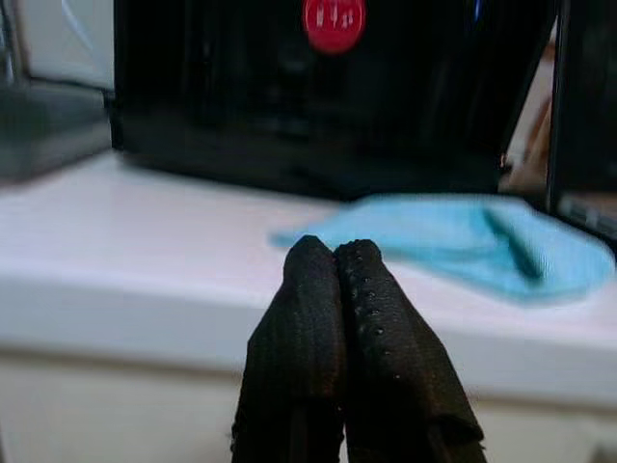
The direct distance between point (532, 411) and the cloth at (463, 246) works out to 0.096 m.
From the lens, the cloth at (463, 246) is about 0.225 m away.
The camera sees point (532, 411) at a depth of 0.210 m.
